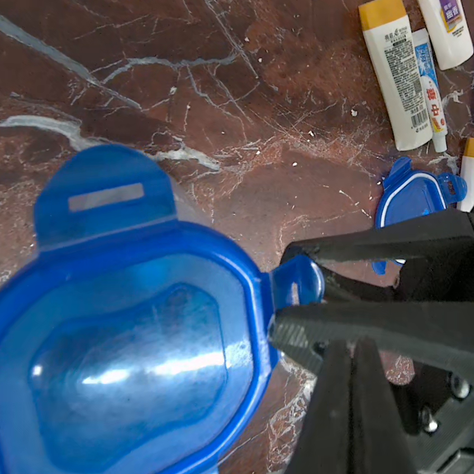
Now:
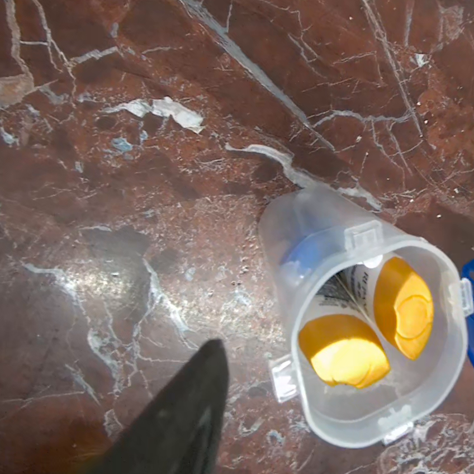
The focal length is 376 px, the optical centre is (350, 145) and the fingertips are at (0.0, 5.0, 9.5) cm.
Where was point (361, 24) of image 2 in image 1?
out of view
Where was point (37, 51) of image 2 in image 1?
out of view
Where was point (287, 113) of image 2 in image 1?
[59, 70]
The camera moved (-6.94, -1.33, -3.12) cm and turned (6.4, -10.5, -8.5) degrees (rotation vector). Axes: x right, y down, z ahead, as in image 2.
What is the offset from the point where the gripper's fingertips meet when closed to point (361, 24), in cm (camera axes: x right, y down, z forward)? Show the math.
In image 1: out of view, so can't triangulate
Depth ≈ 28.2 cm
Right of the camera ≈ 0.8 cm
Down from the camera ≈ -8.5 cm
From the fingertips = (right, down, depth) - fingertips = (0.8, -8.5, 28.2) - (0.0, 5.0, 9.5) = (0.8, -13.5, 18.7) cm
Is that point where the fingertips would close? no
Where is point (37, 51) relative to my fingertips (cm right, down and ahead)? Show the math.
In image 1: out of view, so can't triangulate
Depth ≈ 21.3 cm
Right of the camera ≈ -17.8 cm
Down from the camera ≈ -5.0 cm
From the fingertips = (right, down, depth) - fingertips = (-17.8, -5.0, 21.3) - (0.0, 5.0, 9.5) = (-17.8, -10.0, 11.8) cm
Is that point where the fingertips would close? no
